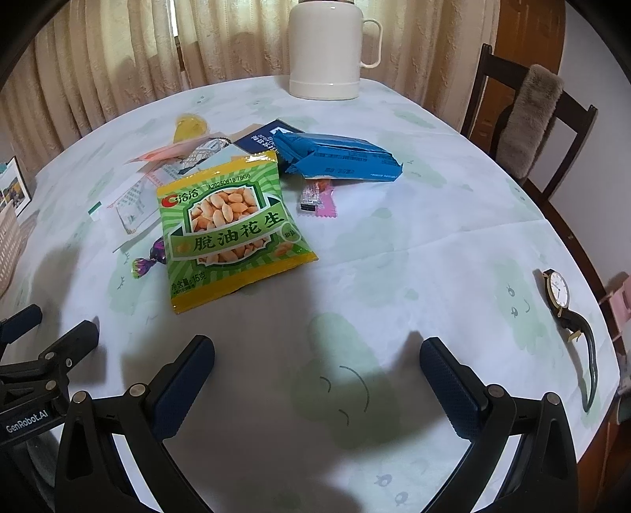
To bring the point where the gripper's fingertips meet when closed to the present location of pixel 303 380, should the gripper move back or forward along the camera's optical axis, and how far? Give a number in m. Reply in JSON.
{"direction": "back", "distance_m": 0.026}

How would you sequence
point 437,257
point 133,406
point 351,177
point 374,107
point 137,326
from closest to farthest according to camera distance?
point 133,406
point 137,326
point 437,257
point 351,177
point 374,107

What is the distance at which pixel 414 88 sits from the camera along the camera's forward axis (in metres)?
0.789

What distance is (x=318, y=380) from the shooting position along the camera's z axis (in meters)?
0.103

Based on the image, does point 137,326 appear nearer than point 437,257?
Yes

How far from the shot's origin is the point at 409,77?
0.750 metres

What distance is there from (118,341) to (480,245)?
9.92 inches

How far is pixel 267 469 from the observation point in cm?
7.8

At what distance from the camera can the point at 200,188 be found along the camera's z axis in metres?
0.140

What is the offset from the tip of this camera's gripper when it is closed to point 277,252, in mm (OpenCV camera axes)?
(-23, -45, 6)

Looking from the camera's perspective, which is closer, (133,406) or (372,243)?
(133,406)

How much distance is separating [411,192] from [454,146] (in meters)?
0.153

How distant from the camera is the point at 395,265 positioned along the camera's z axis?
0.454 feet

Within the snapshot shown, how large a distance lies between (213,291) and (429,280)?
0.124 metres

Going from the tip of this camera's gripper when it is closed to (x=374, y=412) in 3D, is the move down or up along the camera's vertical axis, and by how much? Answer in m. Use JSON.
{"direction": "down", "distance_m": 0.029}

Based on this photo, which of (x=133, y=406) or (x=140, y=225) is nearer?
(x=133, y=406)

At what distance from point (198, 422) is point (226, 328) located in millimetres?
52

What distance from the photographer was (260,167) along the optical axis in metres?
0.150

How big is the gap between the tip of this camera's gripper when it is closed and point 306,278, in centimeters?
3.2

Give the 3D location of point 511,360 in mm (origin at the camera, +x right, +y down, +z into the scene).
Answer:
(114, 54, 99)

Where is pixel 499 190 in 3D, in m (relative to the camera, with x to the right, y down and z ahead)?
(0.198, -0.083, 0.195)

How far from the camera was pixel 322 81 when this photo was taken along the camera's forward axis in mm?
298

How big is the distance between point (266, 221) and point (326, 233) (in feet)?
0.129

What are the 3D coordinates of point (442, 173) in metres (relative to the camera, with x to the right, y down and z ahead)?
(0.122, -0.091, 0.198)

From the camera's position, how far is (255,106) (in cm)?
30.6

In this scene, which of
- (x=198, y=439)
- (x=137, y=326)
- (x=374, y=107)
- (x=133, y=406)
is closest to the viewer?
(x=133, y=406)

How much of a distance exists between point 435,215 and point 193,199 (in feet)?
0.558
